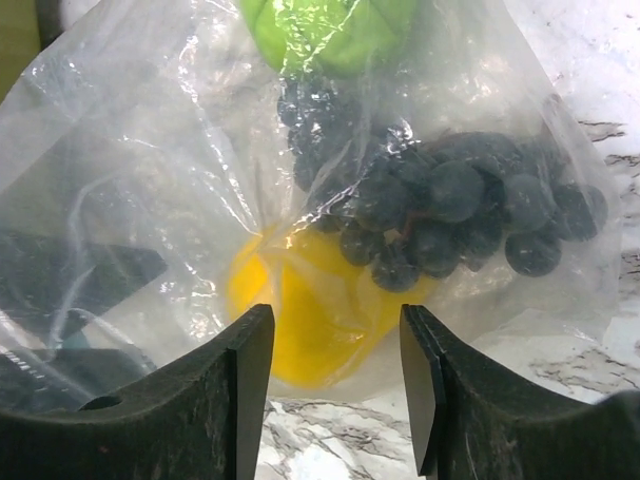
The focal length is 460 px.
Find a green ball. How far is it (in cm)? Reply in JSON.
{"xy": [328, 37], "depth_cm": 14.9}
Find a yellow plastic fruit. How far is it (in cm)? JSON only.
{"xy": [334, 310], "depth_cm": 16.2}
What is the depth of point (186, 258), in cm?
23.1
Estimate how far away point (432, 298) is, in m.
0.17
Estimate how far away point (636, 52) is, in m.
0.15
